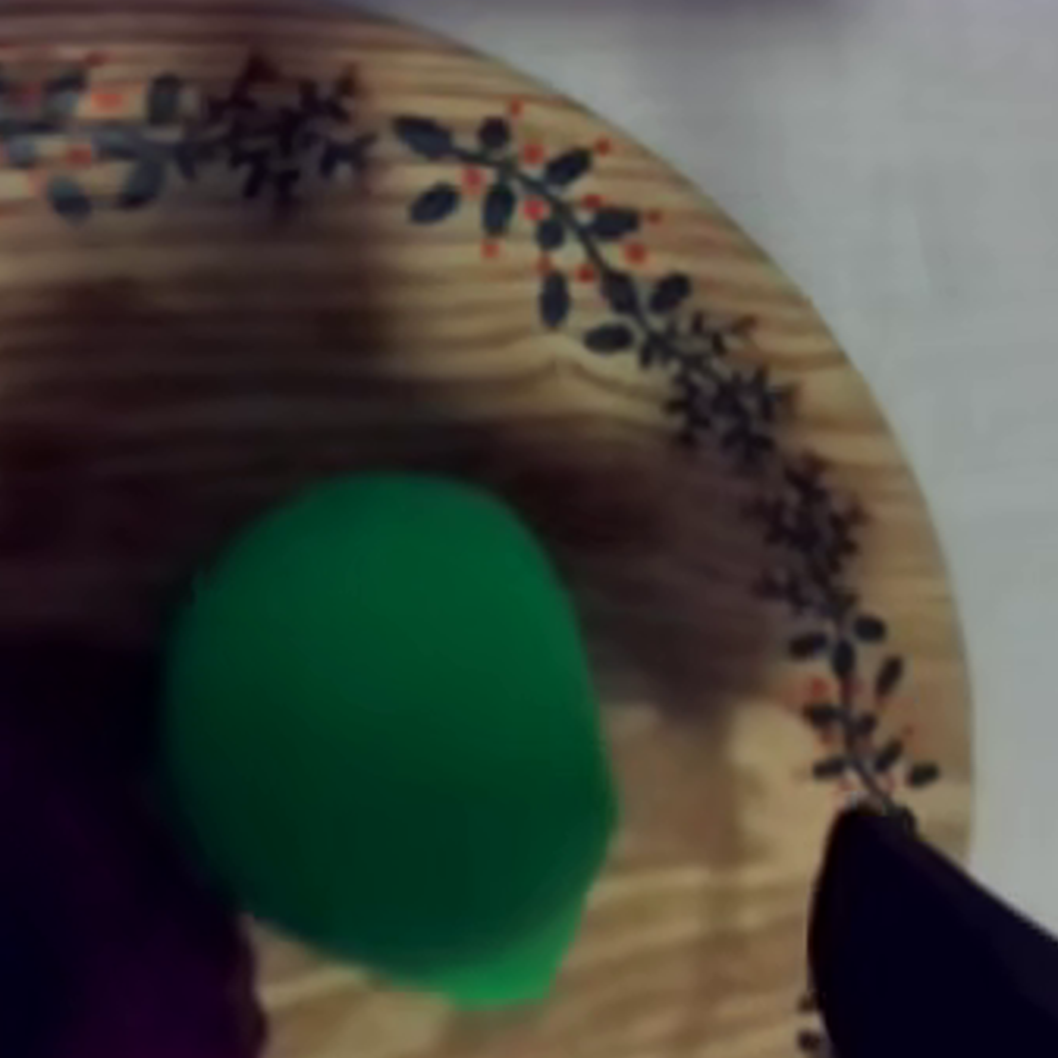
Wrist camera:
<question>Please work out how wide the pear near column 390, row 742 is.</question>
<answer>60 mm</answer>
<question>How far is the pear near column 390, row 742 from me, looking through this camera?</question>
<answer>139 mm</answer>
